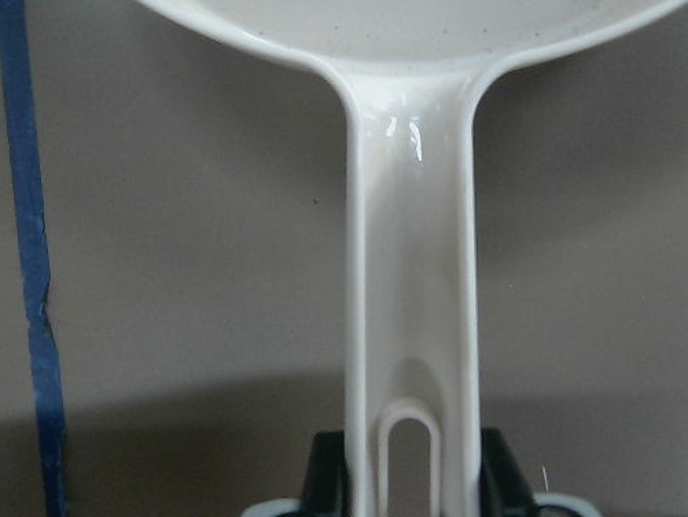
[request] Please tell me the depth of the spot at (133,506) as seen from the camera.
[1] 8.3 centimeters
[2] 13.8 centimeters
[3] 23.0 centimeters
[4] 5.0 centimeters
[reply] [3] 23.0 centimeters
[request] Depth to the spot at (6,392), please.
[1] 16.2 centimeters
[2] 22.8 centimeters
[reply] [2] 22.8 centimeters
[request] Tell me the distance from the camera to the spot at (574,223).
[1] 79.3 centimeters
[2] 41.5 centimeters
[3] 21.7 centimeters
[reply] [3] 21.7 centimeters
